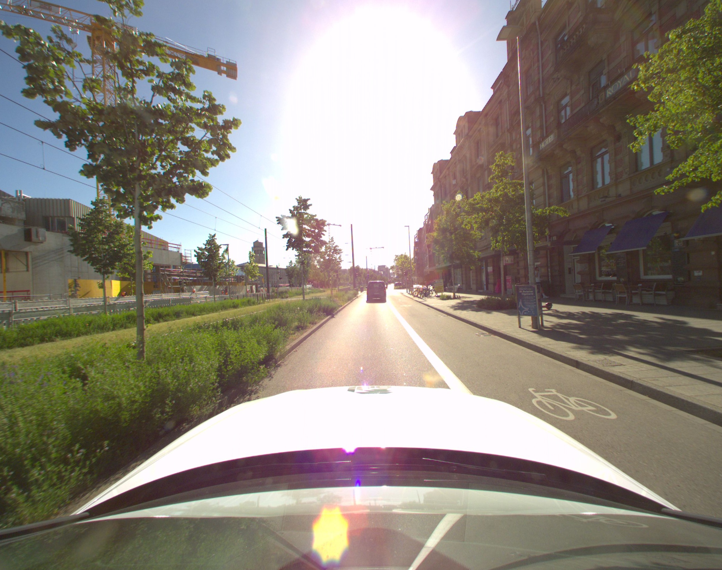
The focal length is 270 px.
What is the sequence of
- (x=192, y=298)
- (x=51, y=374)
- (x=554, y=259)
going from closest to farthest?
(x=51, y=374), (x=554, y=259), (x=192, y=298)

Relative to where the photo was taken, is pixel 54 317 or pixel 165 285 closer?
pixel 54 317

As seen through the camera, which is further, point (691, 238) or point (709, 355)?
point (691, 238)

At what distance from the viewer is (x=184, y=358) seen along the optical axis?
3.58 metres

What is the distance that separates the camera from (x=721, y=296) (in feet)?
28.6

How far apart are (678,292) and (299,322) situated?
46.1 ft

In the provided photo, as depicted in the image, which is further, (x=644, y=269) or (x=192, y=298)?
(x=192, y=298)

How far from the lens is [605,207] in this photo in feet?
42.2

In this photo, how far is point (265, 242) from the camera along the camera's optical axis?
3761 cm

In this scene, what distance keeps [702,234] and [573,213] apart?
22.4 ft

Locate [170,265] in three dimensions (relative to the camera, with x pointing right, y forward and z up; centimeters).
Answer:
(-2813, 3884, 255)

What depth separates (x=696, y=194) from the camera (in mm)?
9050

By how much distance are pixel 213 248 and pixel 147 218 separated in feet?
71.0

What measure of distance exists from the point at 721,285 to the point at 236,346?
14.2m

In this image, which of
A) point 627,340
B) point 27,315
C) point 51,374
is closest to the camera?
point 51,374

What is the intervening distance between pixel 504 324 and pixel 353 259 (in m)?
29.9

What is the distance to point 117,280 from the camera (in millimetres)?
30713

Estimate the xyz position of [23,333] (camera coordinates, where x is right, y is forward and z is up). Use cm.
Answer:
(-1147, 905, -166)

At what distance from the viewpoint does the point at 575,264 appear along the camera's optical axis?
1598cm

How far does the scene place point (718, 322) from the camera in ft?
21.9

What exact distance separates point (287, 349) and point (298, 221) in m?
8.71

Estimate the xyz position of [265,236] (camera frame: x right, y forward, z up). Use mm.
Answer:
(-13960, 37652, 6484)

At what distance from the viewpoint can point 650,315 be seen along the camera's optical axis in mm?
8199
